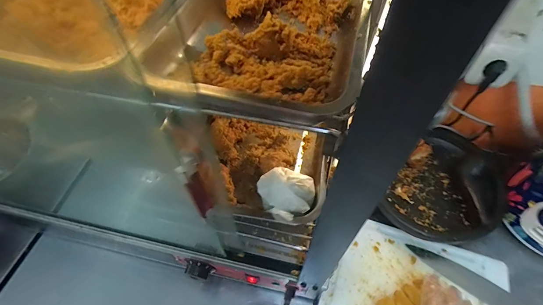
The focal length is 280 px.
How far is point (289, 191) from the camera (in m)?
0.363
